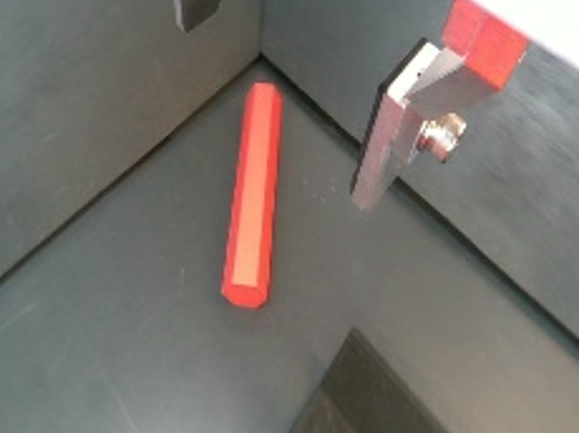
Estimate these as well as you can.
> How much is the width of the long slim red-pink hexagon bar? Measure in mm. No need to be exact.
33 millimeters
